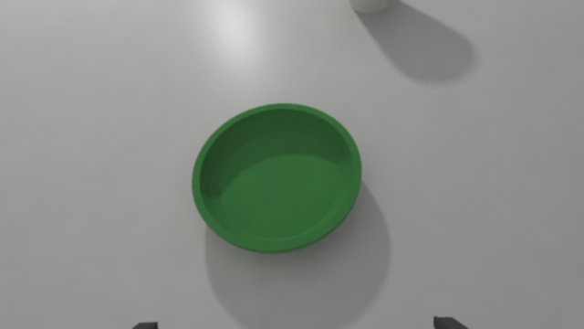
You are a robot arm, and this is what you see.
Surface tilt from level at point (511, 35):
0°
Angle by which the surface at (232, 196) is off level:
0°
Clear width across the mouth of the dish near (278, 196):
82 millimetres
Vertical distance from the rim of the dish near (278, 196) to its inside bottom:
14 millimetres
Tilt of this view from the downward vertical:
33°
